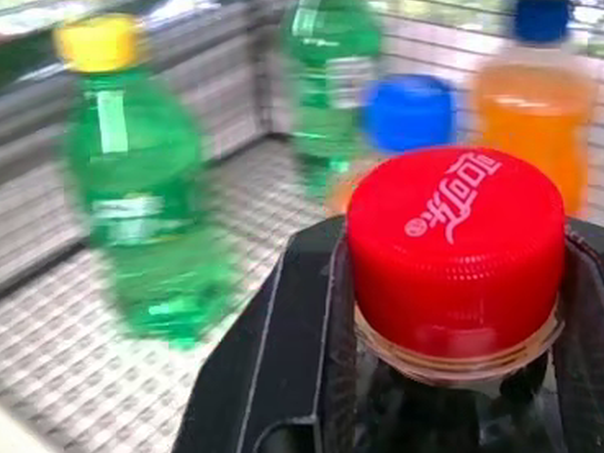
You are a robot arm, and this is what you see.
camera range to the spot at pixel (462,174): 9.0cm.
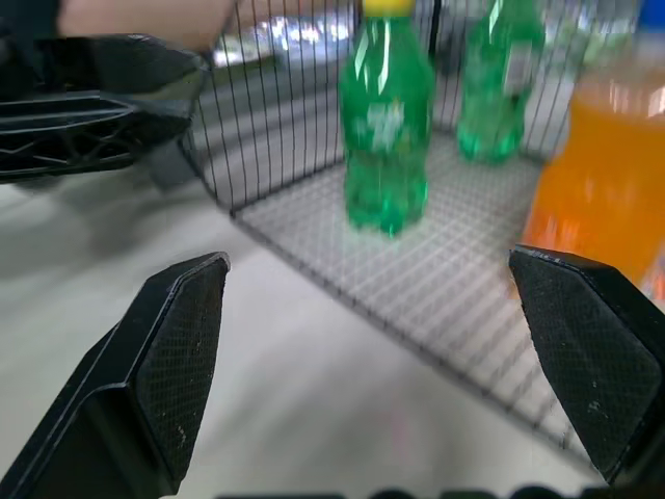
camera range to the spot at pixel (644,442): 6.1cm.
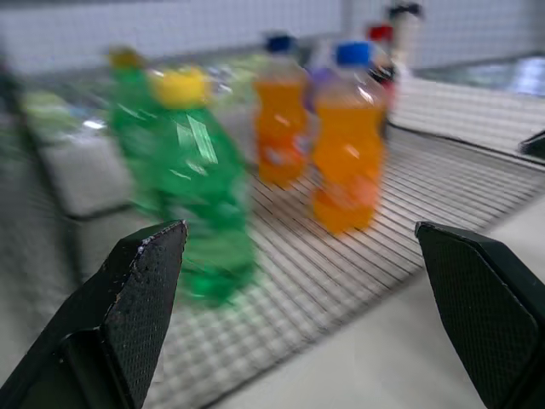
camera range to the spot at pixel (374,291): 24.3cm.
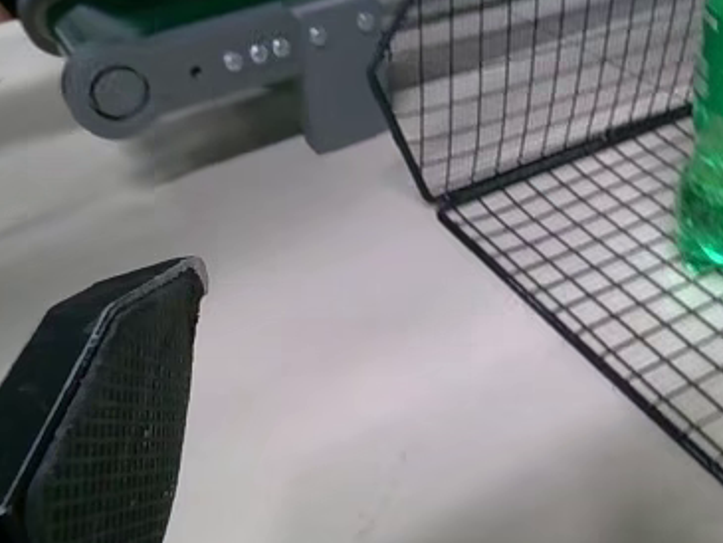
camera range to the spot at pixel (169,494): 8.9cm.
